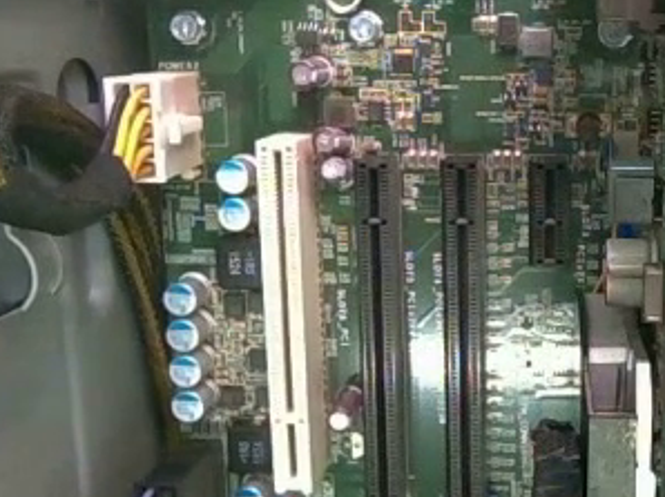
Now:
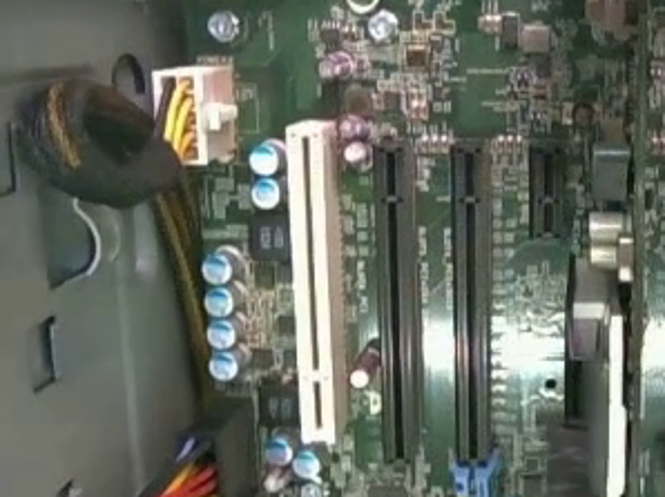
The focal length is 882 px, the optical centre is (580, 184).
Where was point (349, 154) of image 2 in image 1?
[327, 171]
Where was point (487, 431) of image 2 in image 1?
[482, 477]
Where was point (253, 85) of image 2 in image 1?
[220, 94]
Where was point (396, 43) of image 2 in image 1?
[380, 46]
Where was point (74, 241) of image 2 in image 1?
[9, 271]
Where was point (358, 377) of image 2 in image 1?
[338, 418]
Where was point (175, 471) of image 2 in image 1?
out of view
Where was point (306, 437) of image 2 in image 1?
[280, 487]
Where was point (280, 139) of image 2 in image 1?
[250, 153]
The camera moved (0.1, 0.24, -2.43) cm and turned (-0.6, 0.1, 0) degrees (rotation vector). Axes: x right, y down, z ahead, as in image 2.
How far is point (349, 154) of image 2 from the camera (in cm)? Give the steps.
Same point in image 1: (327, 171)
Lens distortion: small
Without the rotation = (327, 171) rotated by (0.6, -0.1, 0) degrees = (325, 162)
Parallax in x = 325 - 349 = -24 px
Pixels from centre = 325 - 580 = -255 px
Depth = (focal length * move right - pixels from centre * move ahead) / parallax = (882 * 0.1 - (-255) * (-2.43)) / (-24) = (88.2 - 619.65) / (-24) = -531.45 / (-24) = 22.1 cm
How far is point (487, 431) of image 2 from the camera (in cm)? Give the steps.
Same point in image 1: (482, 477)
Lens distortion: small
Without the rotation = (482, 477) rotated by (0.6, -0.1, 0) degrees = (481, 467)
Parallax in y = 467 - 431 = 36 px
Pixels from centre = 467 - 184 = 283 px
Depth = (focal length * move down - pixels from centre * move ahead) / parallax = (882 * 0.24 - 283 * (-2.43)) / 36 = (211.68 - (-687.69)) / 36 = 899.37 / 36 = 25.0 cm
